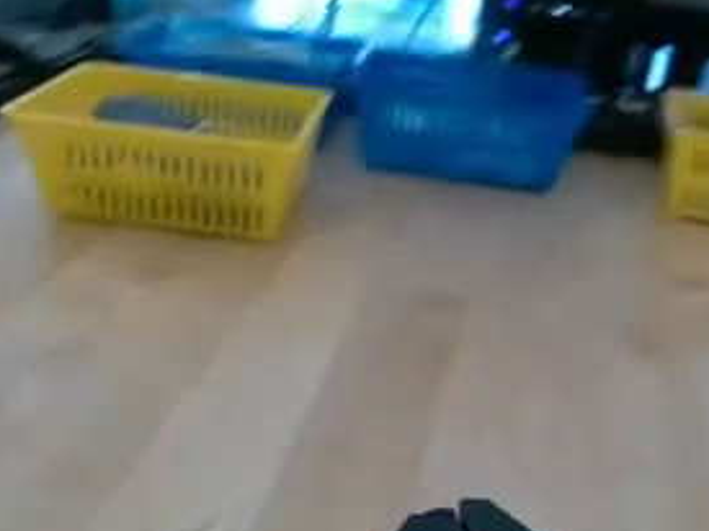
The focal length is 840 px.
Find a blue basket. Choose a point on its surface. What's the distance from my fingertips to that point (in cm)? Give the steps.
Where the fingertips would meet: at (450, 530), depth ~ 11.0 cm
Blue basket: at (473, 119), depth ~ 52.8 cm
Forward = object depth - fingertip depth = 52.8 - 11.0 = 41.8 cm
Right of the fingertips ~ 5.3 cm
Down from the fingertips ~ -18.6 cm
Distance = sqrt(forward**2 + right**2 + down**2) = sqrt(41.8**2 + 5.3**2 + (-18.6)**2) = 46.1 cm
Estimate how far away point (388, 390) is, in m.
0.34
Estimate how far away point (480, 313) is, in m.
0.40
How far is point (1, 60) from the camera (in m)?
0.63
